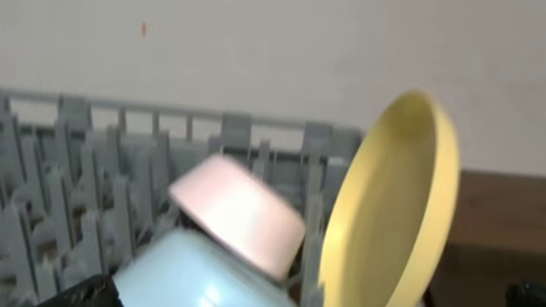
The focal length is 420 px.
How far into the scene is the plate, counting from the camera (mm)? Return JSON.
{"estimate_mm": 314}
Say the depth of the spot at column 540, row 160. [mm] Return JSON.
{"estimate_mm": 633}
